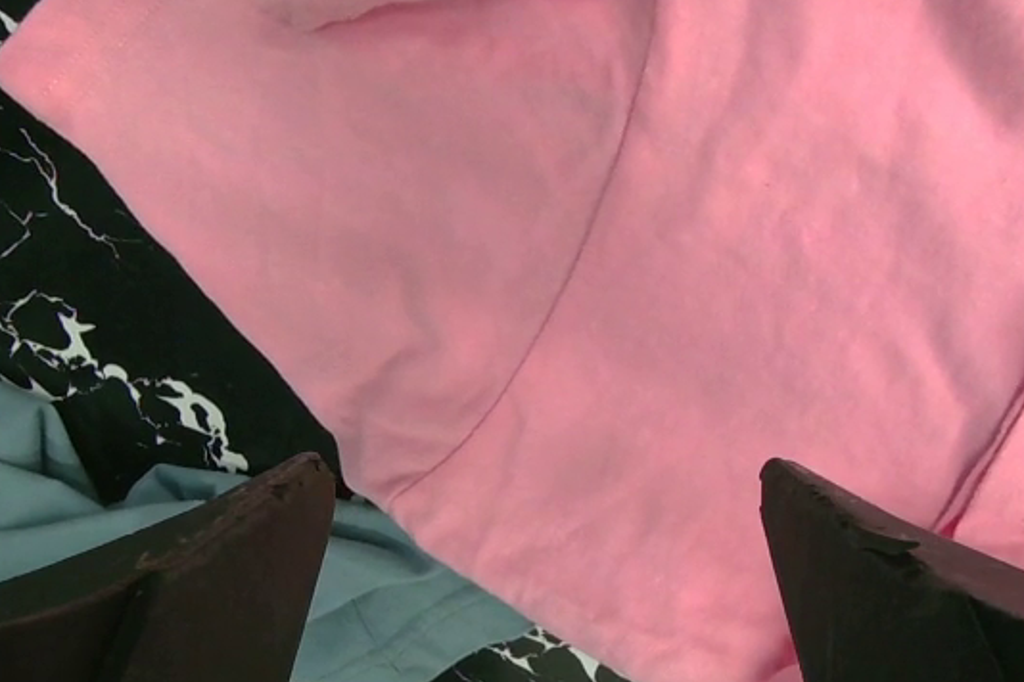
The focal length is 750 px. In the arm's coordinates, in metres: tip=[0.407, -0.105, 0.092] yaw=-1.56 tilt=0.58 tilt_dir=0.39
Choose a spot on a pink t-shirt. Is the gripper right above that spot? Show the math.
Pink t-shirt: at (612, 211)
Where the gripper would land: (611, 365)
Error right in the image: about -0.002 m
Error up in the image: about 0.044 m
Image right, in the arm's axes = (cos(yaw), sin(yaw)) = (cos(-1.56), sin(-1.56)) = (0.011, -1.000)
Image up, in the arm's axes = (-sin(yaw), cos(yaw)) = (1.000, 0.011)
Move = error right * image right + error up * image up = -0.002 * (0.011, -1.000) + 0.044 * (1.000, 0.011) = (0.044, 0.002) m
Goal = tip + move = (0.407, -0.105) + (0.044, 0.002) = (0.451, -0.103) m
Length of the move = sqrt(0.044^2 + 0.002^2) = 0.044 m
Lined up (within 0.02 m)? 0.044 >= 0.02, so no
